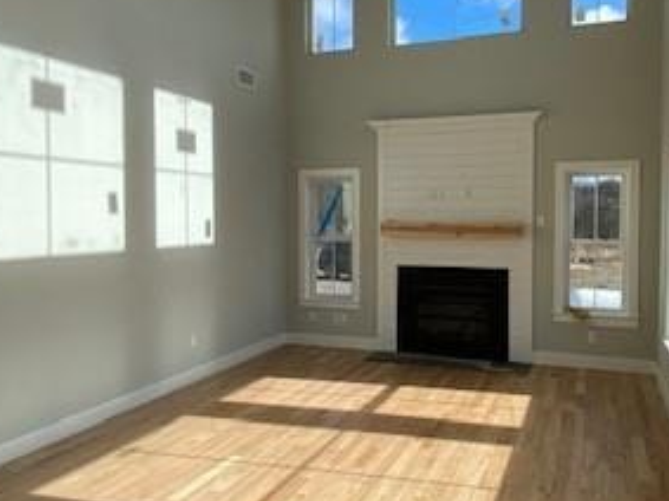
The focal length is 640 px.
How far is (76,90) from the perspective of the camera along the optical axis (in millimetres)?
4548

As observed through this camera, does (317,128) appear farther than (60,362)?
Yes

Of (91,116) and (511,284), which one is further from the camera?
(511,284)

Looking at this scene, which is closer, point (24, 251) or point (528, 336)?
point (24, 251)

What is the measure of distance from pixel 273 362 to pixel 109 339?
1993 mm

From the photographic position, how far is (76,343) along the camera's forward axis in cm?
465

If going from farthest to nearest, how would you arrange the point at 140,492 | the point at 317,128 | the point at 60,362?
1. the point at 317,128
2. the point at 60,362
3. the point at 140,492

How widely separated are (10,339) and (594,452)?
146 inches

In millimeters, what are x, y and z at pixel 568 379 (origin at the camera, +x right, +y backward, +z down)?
(2178, -5817, 1180)

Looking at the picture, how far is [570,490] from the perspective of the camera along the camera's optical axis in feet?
11.4

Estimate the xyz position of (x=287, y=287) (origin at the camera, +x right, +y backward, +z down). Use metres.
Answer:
(-0.51, -7.45, 0.41)

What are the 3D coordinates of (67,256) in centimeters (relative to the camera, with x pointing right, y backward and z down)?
(-179, -453, 3)

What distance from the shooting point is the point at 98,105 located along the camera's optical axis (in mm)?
4729

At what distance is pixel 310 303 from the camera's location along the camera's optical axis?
739 cm

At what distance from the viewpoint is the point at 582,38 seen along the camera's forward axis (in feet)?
20.1

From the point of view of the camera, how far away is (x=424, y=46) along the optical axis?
6.78 m

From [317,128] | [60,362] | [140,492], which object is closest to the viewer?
[140,492]

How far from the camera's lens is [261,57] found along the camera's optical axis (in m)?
6.86

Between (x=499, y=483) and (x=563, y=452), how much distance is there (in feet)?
2.24

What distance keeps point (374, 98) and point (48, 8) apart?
3.56 metres

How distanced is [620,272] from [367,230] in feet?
8.79

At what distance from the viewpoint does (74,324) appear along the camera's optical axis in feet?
15.2

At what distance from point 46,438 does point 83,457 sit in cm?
42
